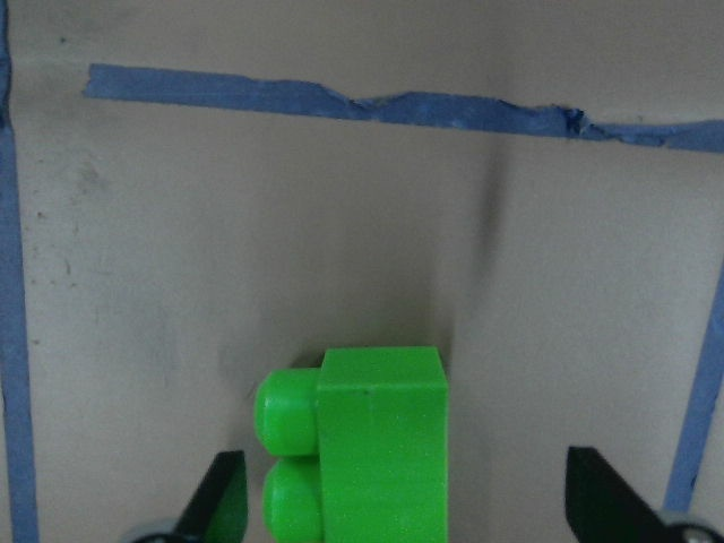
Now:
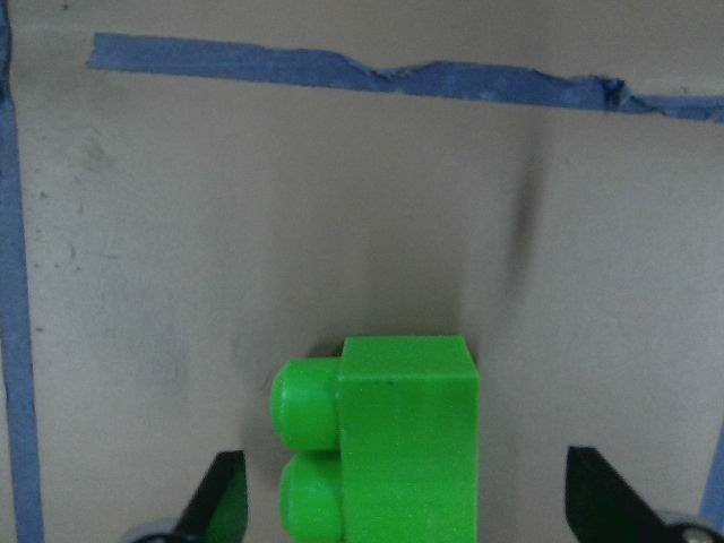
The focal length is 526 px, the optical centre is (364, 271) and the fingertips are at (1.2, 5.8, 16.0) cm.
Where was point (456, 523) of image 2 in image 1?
[428, 523]
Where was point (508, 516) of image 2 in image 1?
[481, 516]
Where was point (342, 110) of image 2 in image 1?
[322, 136]
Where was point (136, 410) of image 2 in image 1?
[128, 417]
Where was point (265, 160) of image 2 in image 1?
[250, 182]
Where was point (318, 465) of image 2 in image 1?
[299, 469]
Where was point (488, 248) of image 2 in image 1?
[457, 265]
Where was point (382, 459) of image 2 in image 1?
[358, 463]
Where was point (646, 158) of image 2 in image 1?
[605, 181]
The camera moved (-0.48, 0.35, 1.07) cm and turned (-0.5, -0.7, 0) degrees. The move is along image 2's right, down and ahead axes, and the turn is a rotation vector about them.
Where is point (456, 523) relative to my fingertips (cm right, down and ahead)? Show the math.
In image 1: (428, 523)
Lens distortion: small
Without the rotation = (428, 523) rotated by (0.5, 0.7, 0) degrees = (434, 518)
Parallax in x = 434 - 456 = -22 px
Pixels from centre = 434 - 364 = 70 px
Depth = (focal length * move right - pixels from centre * move ahead) / parallax = (526 * (-0.48) - 70 * 1.07) / (-22) = (-252.48 - 74.9) / (-22) = -327.38 / (-22) = 14.9 cm
Right of the camera = (x - centre x) * depth / focal length = (456 - 364) * 14.9 / 526 = 2.6 cm
Down from the camera = (y - centre y) * depth / focal length = (523 - 271) * 14.9 / 526 = 7.1 cm
Offset = (right, down, depth) - fingertips = (2.6, 7.1, 14.9) - (1.2, 5.8, 16.0) = (1.4, 1.3, -1.1) cm
Between the fingers? maybe
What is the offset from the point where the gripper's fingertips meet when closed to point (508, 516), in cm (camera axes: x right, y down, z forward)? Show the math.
In image 1: (481, 516)
Lens distortion: small
Without the rotation = (481, 516) rotated by (0.5, 0.7, 0) degrees = (487, 511)
Parallax in x = 487 - 508 = -21 px
Pixels from centre = 487 - 364 = 123 px
Depth = (focal length * move right - pixels from centre * move ahead) / parallax = (526 * (-0.48) - 123 * 1.07) / (-21) = (-252.48 - 131.61) / (-21) = -384.09 / (-21) = 18.3 cm
Right of the camera = (x - centre x) * depth / focal length = (508 - 364) * 18.3 / 526 = 5.0 cm
Down from the camera = (y - centre y) * depth / focal length = (516 - 271) * 18.3 / 526 = 8.5 cm
Offset = (right, down, depth) - fingertips = (5.0, 8.5, 18.3) - (1.2, 5.8, 16.0) = (3.8, 2.7, 2.3) cm
Between the fingers? no
